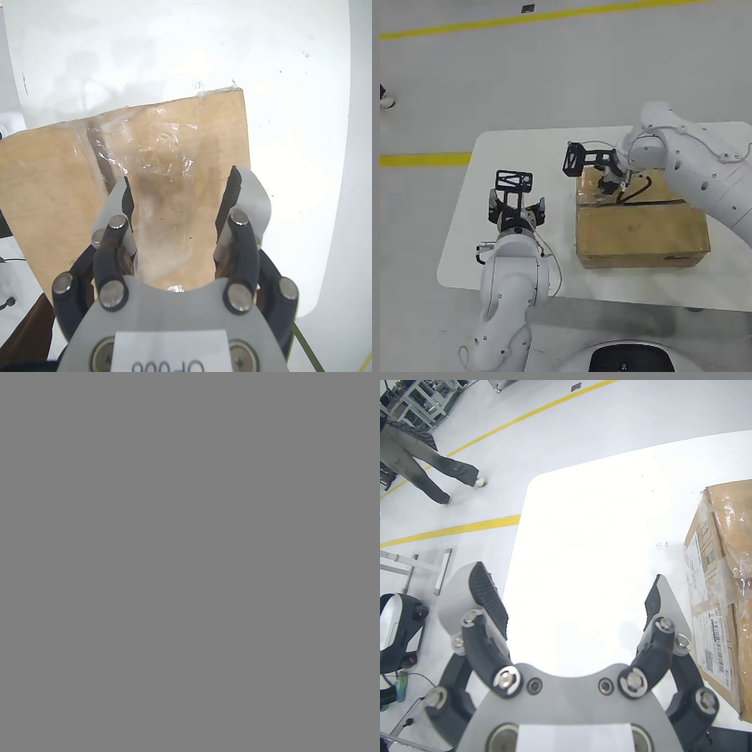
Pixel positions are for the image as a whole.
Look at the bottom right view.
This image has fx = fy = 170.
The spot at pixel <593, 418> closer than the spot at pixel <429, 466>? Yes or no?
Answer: Yes
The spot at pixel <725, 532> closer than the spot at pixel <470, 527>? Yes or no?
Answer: Yes
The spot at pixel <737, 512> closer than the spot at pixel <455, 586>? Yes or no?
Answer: No
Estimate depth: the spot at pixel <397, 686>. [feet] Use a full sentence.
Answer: In camera coordinates, the spot at pixel <397, 686> has a depth of 4.7 ft.
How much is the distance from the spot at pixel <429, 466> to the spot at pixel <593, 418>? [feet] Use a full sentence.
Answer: The spot at pixel <593, 418> lies at a distance from the spot at pixel <429, 466> of about 9.5 ft.
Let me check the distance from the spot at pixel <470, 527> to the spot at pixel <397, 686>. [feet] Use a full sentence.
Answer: Going straight from the spot at pixel <470, 527> to the spot at pixel <397, 686> covers 5.4 ft.
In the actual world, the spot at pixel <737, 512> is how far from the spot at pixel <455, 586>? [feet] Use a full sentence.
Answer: The actual distance between the spot at pixel <737, 512> and the spot at pixel <455, 586> is close to 0.9 ft.
